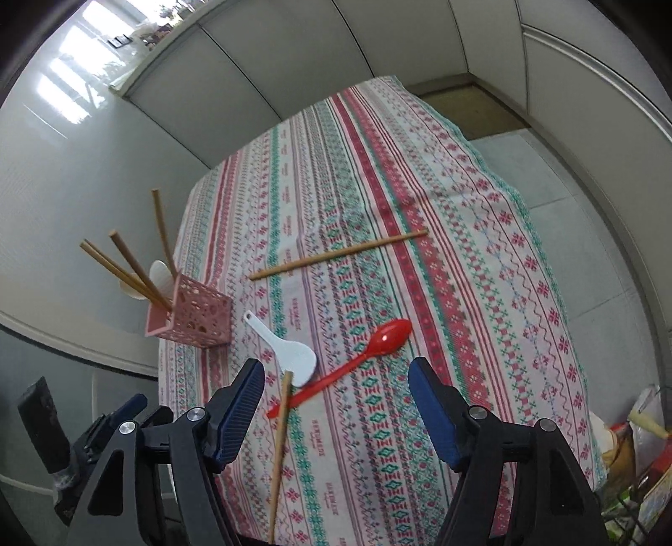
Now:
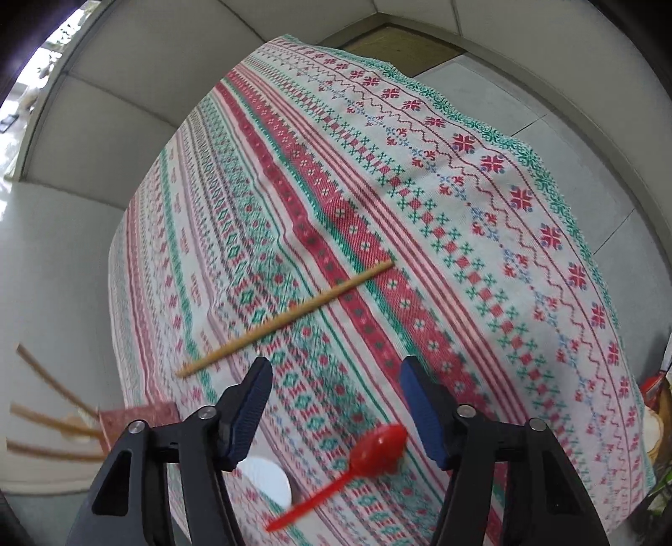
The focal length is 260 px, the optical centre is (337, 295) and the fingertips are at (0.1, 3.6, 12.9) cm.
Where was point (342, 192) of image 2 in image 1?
[410, 192]
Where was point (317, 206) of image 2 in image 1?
[393, 196]
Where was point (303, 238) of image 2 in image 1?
[381, 209]
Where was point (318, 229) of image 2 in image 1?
[391, 207]
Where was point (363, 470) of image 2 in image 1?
[375, 352]
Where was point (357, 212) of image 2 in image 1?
[415, 204]
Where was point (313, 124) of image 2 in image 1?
[401, 151]
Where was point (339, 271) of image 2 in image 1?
[396, 230]
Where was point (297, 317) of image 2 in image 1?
[363, 249]
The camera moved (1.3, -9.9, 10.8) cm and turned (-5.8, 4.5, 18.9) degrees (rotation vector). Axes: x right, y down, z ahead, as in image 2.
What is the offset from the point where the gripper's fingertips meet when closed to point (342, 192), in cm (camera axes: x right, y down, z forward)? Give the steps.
Same point in image 1: (410, 192)
Lens distortion: too large to triangulate
Depth by eye ≈ 16.4 cm
Right of the camera ≈ 0.4 cm
Down from the camera ≈ -6.9 cm
From the fingertips = (right, down, depth) - fingertips = (0.4, -6.9, 16.4) - (0.1, 3.6, 12.9) = (0.3, -10.5, 3.5) cm
Between the fingers? no
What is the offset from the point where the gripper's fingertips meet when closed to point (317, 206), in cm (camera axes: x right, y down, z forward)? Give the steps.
Same point in image 1: (393, 196)
Lens distortion: too large to triangulate
Depth by eye ≈ 17.6 cm
Right of the camera ≈ -1.4 cm
Down from the camera ≈ -6.3 cm
From the fingertips = (right, down, depth) - fingertips = (-1.4, -6.3, 17.6) - (0.1, 3.6, 12.9) = (-1.5, -9.9, 4.7) cm
Between the fingers? no
